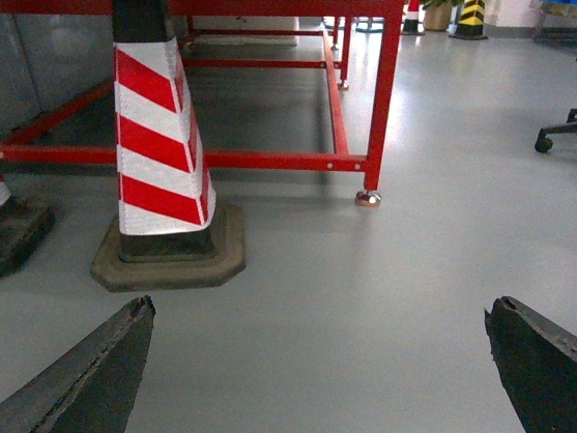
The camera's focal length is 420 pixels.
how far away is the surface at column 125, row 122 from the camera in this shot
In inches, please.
33.0 in
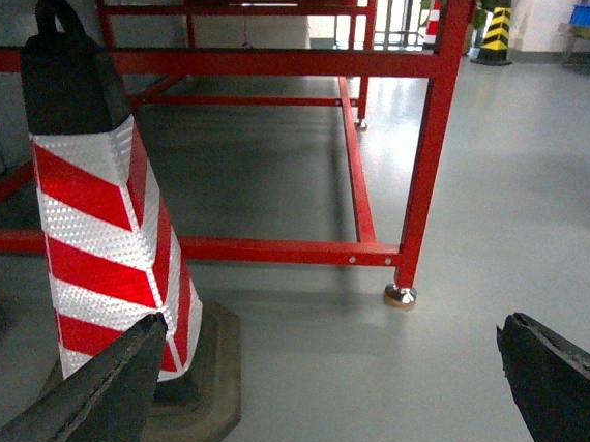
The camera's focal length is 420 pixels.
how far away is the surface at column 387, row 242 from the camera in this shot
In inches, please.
47.8 in
